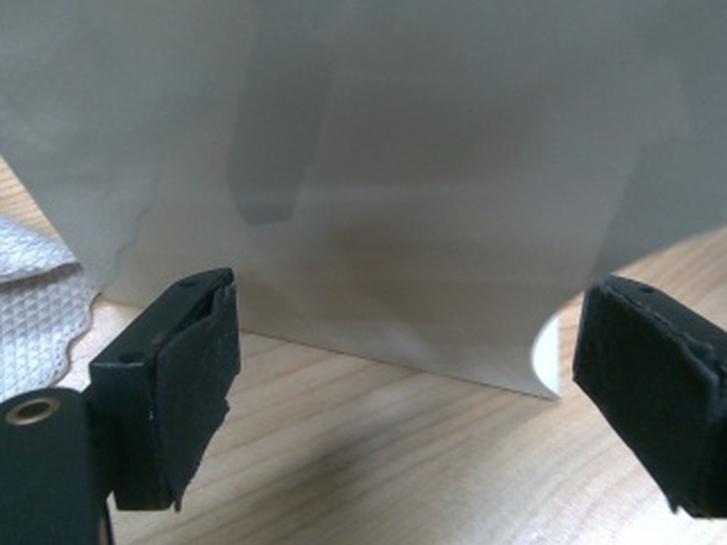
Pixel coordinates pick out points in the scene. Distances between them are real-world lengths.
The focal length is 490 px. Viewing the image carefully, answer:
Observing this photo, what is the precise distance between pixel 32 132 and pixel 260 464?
0.094 meters

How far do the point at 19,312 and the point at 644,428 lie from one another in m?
0.156

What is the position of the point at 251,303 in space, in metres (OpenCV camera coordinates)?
(-0.027, 0.007, 0.120)

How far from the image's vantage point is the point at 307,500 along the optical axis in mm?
128

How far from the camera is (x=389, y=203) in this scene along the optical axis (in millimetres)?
79

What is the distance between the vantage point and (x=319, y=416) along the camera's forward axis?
138mm

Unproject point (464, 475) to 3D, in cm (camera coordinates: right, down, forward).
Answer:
(2.8, 5.6, 13.7)

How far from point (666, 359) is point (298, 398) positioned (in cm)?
9.6

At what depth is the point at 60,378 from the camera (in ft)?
0.436

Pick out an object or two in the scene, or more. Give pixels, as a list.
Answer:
- end plate (366,171)

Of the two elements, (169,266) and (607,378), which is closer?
(607,378)

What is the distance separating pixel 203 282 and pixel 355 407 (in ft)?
0.234

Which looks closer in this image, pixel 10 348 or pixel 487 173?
pixel 487 173

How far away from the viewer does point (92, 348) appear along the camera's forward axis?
0.453 ft

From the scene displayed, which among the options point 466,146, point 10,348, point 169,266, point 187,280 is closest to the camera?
point 466,146

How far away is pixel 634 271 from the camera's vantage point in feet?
0.591

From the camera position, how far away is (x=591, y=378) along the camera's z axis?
0.089 m

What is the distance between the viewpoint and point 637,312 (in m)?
0.077
